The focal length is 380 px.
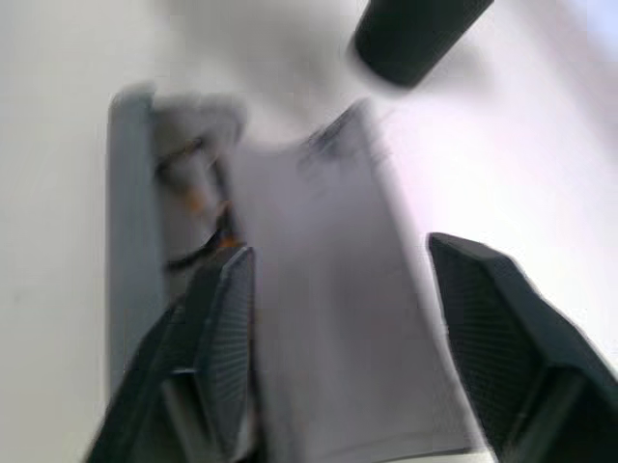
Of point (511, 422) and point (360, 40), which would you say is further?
point (360, 40)

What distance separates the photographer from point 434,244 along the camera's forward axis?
0.322 feet

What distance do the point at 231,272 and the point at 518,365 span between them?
54 millimetres

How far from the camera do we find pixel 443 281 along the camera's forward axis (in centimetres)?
9.3

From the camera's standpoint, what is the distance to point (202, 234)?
0.156 meters

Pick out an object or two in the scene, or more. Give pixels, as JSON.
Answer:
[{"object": "lid", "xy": [319, 289]}]

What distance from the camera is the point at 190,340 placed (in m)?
0.063

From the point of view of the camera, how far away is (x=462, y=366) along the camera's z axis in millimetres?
83

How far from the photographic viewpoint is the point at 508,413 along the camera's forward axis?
0.214 ft

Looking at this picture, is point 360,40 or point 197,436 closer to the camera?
point 197,436

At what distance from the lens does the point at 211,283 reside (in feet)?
0.241

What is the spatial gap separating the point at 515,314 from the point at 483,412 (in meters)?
0.024

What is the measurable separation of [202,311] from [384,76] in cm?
23.6

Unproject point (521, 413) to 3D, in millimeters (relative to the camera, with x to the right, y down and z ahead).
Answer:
(36, 30, 62)

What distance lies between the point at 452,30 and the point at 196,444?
0.256 m

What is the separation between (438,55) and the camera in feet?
0.826

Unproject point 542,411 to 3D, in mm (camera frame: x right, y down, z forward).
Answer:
(38, 29, 60)
